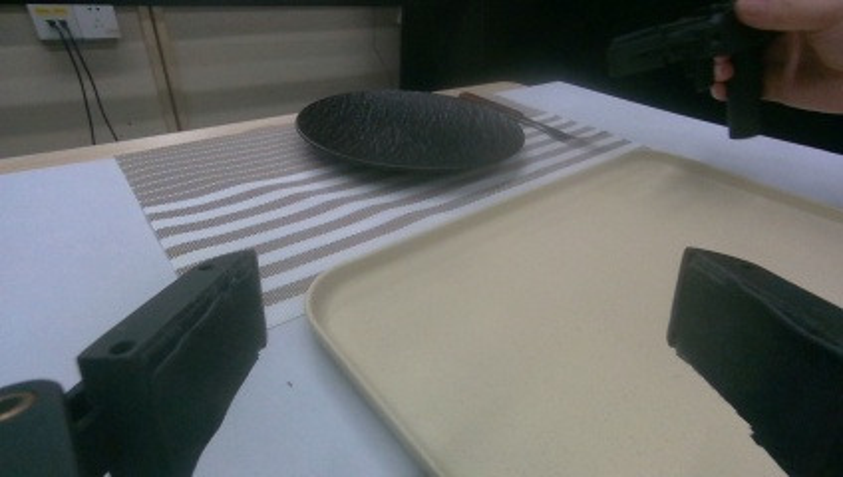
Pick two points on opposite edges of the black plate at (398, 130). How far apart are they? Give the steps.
Real size: about 20.3 cm
Edge pixels: (296, 122), (523, 138)
Apparent size = sqrt((523 - 296)^2 + (138 - 122)^2) = 228 px
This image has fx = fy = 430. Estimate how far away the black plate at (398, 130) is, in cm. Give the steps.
Distance = focal length * real size / apparent size = 430 * 20.3 / 228 = 38.3 cm
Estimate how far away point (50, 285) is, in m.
0.220
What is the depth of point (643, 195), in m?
0.351
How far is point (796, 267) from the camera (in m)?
0.279
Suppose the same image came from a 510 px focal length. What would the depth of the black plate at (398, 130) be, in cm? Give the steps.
Distance = focal length * real size / apparent size = 510 * 20.3 / 228 = 45.4 cm
